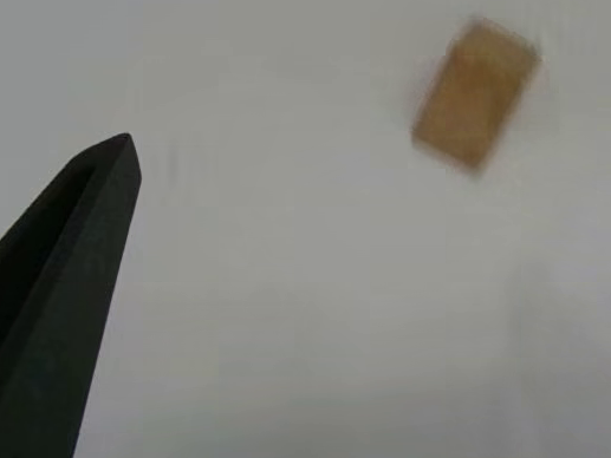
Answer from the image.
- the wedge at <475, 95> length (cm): 4.7
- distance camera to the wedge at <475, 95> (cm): 22.9
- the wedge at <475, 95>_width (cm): 2.6
